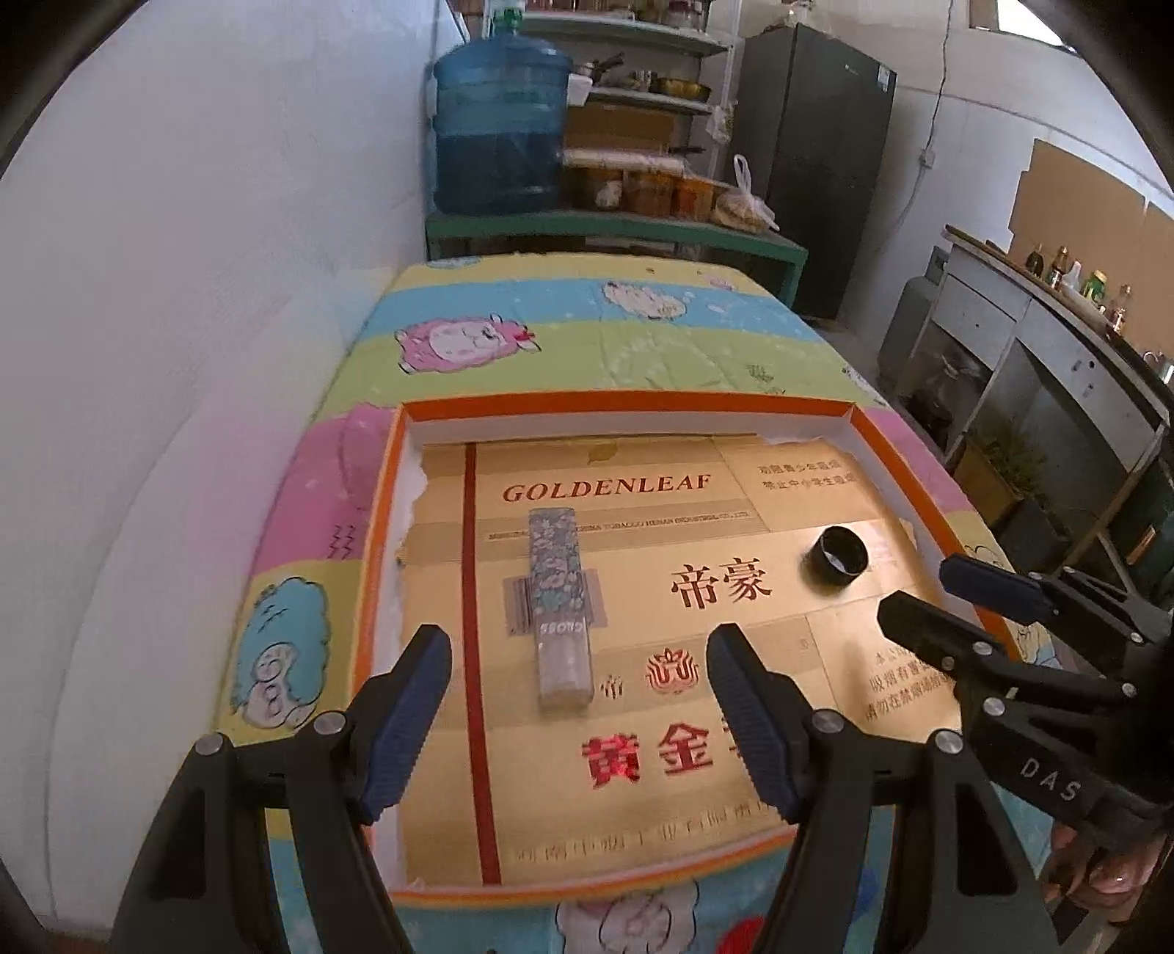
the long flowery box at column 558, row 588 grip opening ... 2.2 centimeters
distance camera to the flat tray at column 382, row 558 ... 17.5 centimeters
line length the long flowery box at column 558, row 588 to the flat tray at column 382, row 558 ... 7.5 centimeters
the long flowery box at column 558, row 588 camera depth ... 16.9 centimeters
